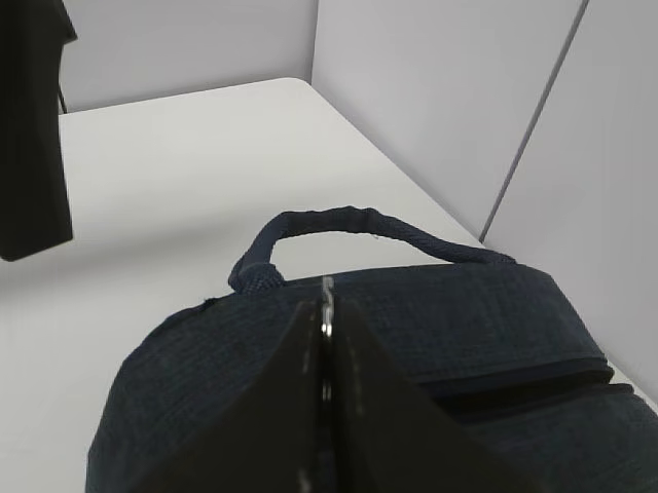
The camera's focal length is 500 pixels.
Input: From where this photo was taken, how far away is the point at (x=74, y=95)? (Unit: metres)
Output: approximately 0.632 m
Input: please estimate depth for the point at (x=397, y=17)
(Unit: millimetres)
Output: approximately 573 mm
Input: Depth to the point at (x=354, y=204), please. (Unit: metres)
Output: approximately 0.570 m
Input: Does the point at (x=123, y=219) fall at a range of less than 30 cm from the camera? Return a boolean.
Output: false
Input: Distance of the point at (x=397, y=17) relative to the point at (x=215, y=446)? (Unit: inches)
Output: approximately 22.8 in
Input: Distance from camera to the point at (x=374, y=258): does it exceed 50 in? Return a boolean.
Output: false
